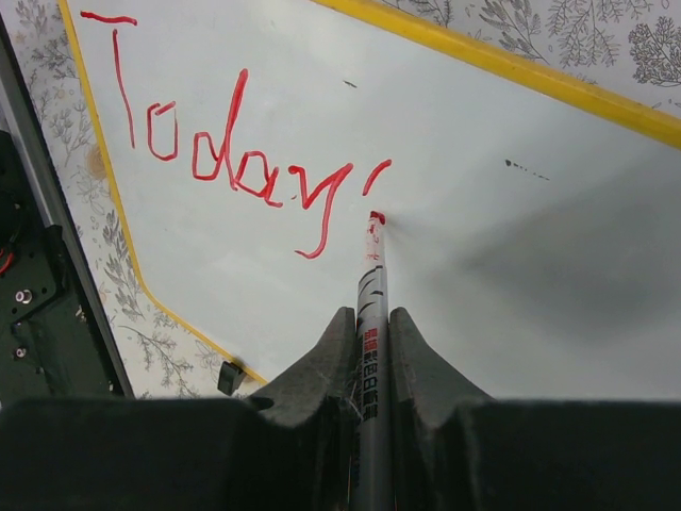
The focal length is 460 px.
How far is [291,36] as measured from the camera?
6.77 inches

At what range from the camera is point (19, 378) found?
18.26 inches

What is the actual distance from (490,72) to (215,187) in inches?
6.46

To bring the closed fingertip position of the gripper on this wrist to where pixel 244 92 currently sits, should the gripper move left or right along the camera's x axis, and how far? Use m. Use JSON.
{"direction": "left", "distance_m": 0.052}

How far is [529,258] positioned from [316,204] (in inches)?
3.89

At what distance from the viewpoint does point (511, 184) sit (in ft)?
0.494

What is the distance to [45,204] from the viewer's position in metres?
0.487

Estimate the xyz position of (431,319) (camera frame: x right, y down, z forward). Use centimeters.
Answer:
(4.2, 2.9, 20.7)

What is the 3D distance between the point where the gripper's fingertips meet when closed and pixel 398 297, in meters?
0.066

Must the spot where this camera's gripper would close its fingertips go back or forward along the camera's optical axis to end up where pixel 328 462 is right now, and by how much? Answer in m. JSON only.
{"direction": "back", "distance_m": 0.082}

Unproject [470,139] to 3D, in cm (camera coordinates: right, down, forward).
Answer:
(4.4, -3.9, 15.2)

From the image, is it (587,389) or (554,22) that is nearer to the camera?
(587,389)

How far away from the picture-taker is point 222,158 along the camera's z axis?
23.7cm

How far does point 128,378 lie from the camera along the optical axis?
0.430 metres

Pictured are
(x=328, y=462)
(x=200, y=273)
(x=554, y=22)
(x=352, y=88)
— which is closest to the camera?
(x=328, y=462)

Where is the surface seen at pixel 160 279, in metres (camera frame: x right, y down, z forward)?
(-0.136, 0.018, 0.359)

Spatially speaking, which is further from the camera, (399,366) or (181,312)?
(181,312)

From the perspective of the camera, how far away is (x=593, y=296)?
15.3 centimetres

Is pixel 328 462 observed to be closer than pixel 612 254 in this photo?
Yes

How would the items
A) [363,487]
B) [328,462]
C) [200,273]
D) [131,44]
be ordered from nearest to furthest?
[328,462] < [363,487] < [131,44] < [200,273]

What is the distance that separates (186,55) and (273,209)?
7.9cm

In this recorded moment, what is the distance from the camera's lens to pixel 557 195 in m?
0.143

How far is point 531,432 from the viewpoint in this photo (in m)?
0.030

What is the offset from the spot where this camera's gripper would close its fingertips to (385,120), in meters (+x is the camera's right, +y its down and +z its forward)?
(0.006, -0.069, 0.019)

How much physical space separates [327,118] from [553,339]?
124 mm

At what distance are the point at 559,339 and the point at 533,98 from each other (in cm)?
9.2

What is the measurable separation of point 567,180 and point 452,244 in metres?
0.052
